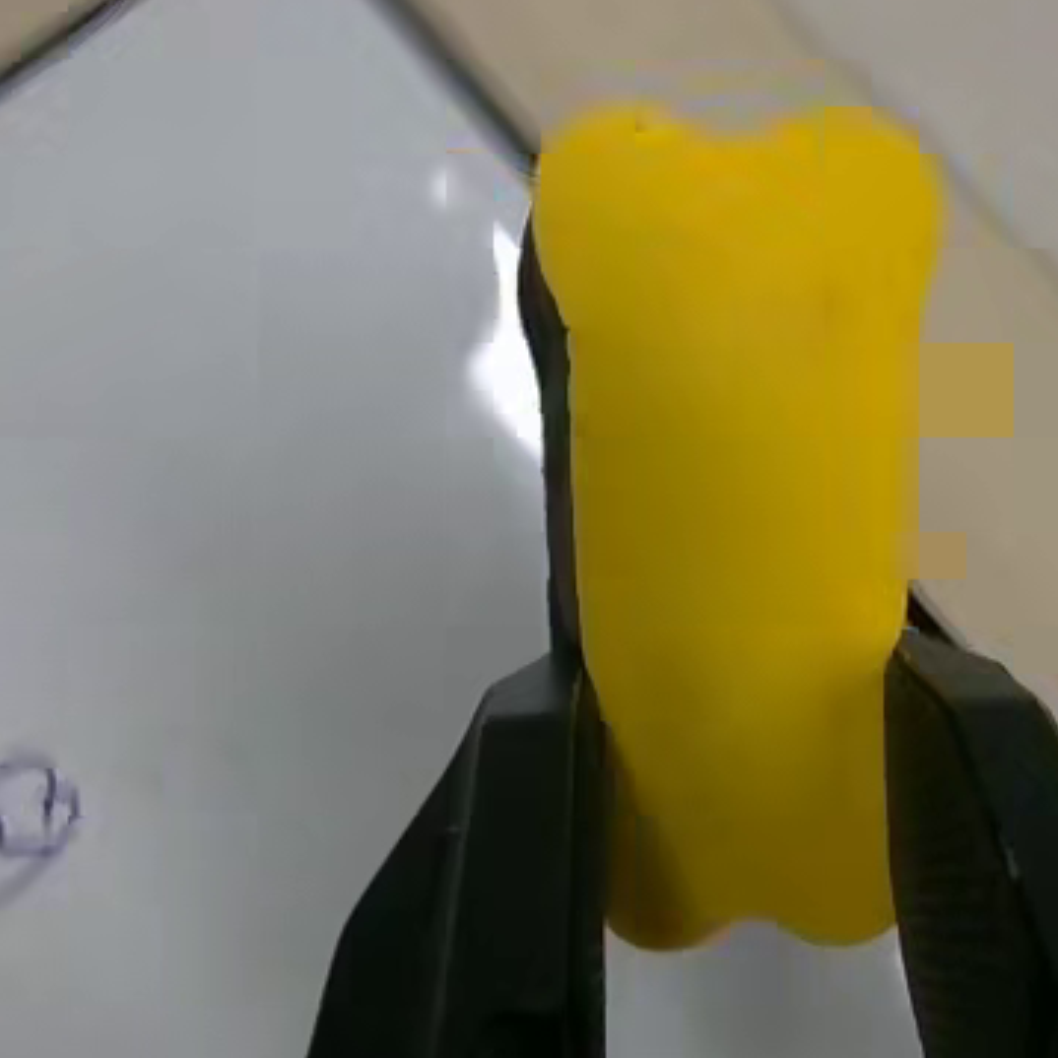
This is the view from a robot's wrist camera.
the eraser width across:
29 mm
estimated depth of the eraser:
90 mm
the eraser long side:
64 mm
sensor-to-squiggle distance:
185 mm
